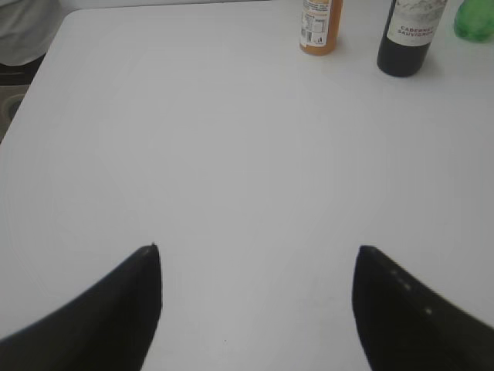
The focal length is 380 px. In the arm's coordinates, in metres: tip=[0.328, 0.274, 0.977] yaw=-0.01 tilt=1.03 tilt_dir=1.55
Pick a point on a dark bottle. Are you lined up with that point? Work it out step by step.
Dark bottle: pixel (409, 39)
Going straight down, the gripper lands: below the image
Gap right in the image ≈ 0.181 m
Gap up in the image ≈ 0.338 m
Image right, in the arm's axes = (cos(yaw), sin(yaw)) = (cos(-0.01), sin(-0.01)) = (1.000, -0.010)
Image up, in the arm's axes = (-sin(yaw), cos(yaw)) = (0.010, 1.000)
Move = gap right · image right + gap up · image up = 0.181 · (1.000, -0.010) + 0.338 · (0.010, 1.000) = (0.184, 0.336) m
Goal = tip + move = (0.328, 0.274) + (0.184, 0.336) = (0.512, 0.610) m
Length of the move = √(0.184² + 0.336²) = 0.383 m
Lined up (within 0.02 m)? 0.383 ≥ 0.02, so no
